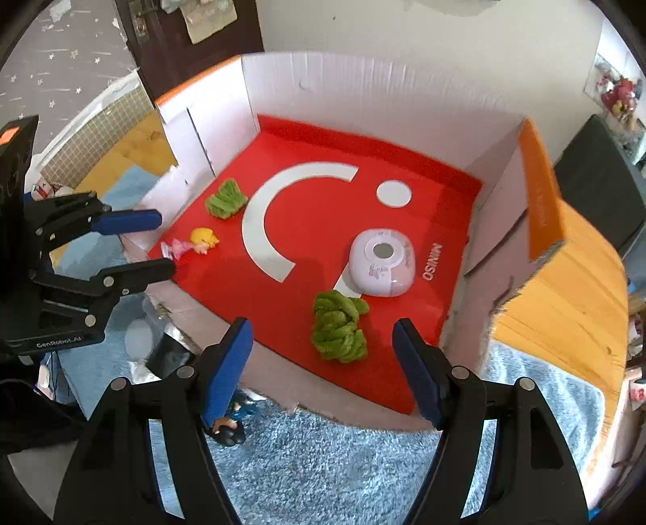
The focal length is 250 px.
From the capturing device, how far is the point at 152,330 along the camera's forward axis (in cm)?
16.2

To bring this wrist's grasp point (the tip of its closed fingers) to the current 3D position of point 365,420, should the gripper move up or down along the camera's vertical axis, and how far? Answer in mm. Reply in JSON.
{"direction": "down", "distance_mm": 41}

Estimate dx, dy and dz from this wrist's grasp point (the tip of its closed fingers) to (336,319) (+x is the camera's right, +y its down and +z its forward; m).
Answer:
(0.007, -0.002, 0.007)

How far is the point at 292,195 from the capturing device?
0.222 m

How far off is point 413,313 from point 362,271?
0.158 feet

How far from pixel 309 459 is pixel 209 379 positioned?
0.360ft

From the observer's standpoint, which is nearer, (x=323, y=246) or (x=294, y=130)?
(x=323, y=246)

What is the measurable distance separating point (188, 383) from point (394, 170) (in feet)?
0.769

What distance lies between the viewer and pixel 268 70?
0.195 meters

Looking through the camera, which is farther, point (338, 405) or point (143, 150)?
point (143, 150)

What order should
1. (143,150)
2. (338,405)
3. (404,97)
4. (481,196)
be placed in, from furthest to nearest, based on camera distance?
1. (143,150)
2. (481,196)
3. (404,97)
4. (338,405)

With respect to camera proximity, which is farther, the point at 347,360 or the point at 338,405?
the point at 347,360

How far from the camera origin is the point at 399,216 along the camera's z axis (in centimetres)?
20.3

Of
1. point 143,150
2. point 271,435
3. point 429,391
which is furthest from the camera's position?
point 143,150

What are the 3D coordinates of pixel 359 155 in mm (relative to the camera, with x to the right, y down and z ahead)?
(39, -104, 237)

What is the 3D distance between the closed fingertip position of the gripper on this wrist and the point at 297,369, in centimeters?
3.9

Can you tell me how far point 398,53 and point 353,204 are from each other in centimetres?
113.4

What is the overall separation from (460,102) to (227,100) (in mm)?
218

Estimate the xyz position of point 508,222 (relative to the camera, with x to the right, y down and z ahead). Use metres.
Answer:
(0.118, -0.022, 0.123)

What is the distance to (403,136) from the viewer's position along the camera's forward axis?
0.646 ft

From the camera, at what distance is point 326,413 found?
0.315ft

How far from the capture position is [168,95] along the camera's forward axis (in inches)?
5.74

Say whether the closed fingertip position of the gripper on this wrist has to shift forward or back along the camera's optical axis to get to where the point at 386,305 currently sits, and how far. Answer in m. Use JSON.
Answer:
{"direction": "forward", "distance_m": 0.037}

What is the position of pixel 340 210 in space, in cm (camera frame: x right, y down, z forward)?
(1.7, -4.1, 21.1)

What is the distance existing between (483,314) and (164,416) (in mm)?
155

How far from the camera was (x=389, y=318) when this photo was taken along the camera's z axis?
162mm

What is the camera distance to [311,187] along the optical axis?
0.225 meters
